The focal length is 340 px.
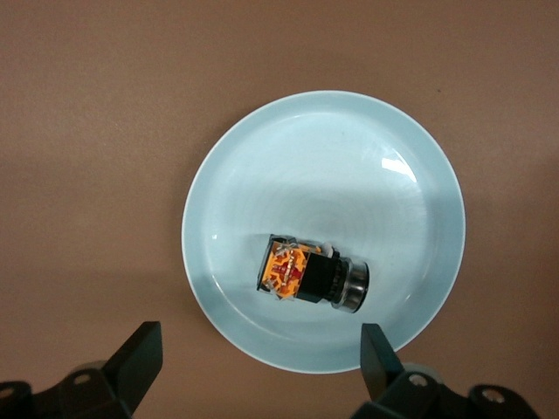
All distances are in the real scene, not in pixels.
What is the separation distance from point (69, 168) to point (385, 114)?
0.676ft

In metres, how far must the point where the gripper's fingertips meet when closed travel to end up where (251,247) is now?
0.079

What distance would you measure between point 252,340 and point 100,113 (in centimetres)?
17.9

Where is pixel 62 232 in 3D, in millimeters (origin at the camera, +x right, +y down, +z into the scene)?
(-145, 13, 221)

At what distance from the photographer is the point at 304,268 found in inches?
8.22

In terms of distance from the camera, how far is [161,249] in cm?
22.9

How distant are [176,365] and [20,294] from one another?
114 mm

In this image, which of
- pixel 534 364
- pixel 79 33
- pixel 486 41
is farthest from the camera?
pixel 534 364

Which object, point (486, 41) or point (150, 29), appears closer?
point (150, 29)

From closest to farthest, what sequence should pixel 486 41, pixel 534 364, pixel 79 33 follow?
pixel 79 33
pixel 486 41
pixel 534 364

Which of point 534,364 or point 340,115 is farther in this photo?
point 534,364

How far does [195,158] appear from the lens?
0.224 meters

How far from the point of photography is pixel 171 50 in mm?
214

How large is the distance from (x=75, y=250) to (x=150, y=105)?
108mm

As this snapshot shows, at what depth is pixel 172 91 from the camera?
21.7 centimetres

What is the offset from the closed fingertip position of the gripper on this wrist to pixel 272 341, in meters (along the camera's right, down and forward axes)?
(0.004, 0.027, 0.070)

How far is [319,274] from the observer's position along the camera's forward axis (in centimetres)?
20.9

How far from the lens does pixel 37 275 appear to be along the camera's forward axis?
0.223 metres

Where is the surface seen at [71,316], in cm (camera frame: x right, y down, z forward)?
(-14.4, 7.0, 22.9)

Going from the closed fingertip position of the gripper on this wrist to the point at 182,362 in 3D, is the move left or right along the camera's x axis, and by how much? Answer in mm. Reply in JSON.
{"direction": "left", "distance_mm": 61}

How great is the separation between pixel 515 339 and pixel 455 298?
0.063 m

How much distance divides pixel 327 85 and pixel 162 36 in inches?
4.33

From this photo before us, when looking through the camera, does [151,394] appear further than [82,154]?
Yes

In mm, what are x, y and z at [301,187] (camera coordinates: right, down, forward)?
(13, -18, 230)

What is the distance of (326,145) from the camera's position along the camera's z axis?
227 mm

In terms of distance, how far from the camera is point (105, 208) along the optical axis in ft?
0.729

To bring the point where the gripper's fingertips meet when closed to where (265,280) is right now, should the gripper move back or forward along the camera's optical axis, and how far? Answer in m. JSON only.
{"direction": "forward", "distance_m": 0.047}
